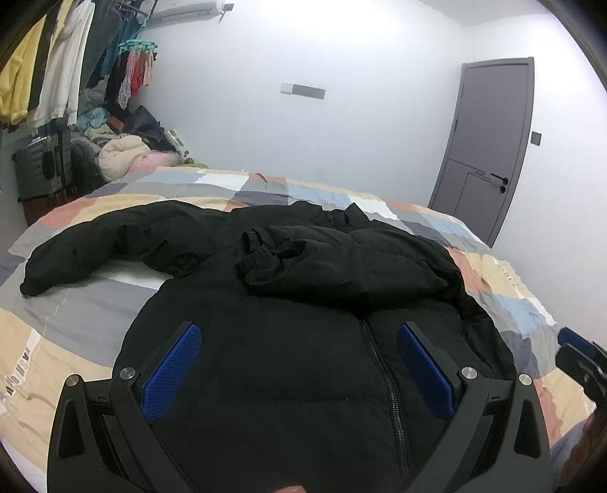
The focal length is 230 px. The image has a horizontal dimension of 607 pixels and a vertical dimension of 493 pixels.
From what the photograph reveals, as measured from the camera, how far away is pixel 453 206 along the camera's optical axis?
1.674 metres

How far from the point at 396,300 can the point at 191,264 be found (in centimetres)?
32.7

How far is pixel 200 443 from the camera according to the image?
0.133m

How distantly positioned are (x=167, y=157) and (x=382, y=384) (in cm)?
187.0

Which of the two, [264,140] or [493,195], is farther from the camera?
[264,140]

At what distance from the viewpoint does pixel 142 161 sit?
1292mm

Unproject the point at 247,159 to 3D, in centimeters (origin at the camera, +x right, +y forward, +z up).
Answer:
(-43.2, 180.7, 80.0)

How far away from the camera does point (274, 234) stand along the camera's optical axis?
36.7cm

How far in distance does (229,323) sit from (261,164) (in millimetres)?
1801

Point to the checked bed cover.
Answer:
(76,341)

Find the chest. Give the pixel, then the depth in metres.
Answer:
(283, 324), 0.279 metres

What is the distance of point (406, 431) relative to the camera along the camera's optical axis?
0.527 ft

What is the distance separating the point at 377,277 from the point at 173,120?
2.066 meters

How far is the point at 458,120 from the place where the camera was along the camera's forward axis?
152.5 cm

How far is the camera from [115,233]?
288mm

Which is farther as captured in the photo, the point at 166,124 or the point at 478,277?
the point at 166,124

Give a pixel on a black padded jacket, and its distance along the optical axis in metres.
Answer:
(304, 303), 0.320 metres

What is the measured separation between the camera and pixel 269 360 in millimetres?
226

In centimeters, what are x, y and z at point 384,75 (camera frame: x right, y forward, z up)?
(70.6, 142.9, 150.9)

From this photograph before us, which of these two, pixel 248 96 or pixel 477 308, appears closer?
pixel 477 308
